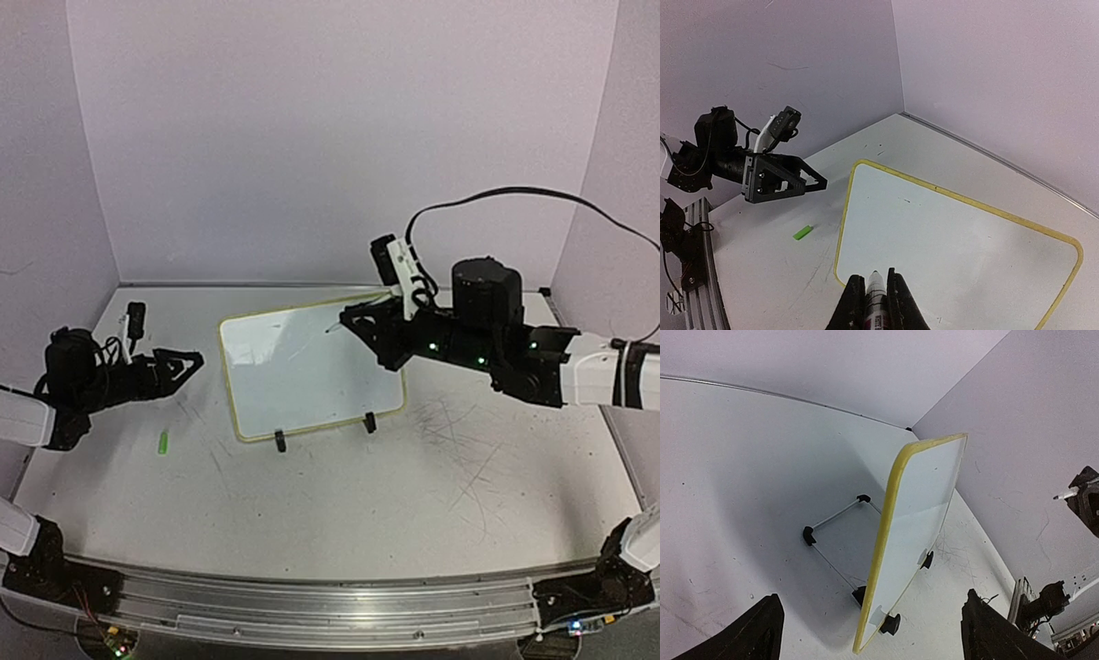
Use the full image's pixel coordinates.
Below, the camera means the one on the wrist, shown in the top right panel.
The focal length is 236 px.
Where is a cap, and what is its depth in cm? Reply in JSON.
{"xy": [802, 233], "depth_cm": 46.6}
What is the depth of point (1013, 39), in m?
0.401
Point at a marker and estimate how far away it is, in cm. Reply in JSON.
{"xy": [878, 303], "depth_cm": 7.6}
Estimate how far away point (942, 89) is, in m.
0.664
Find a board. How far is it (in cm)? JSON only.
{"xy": [955, 241], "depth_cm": 23.6}
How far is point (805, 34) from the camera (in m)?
0.548
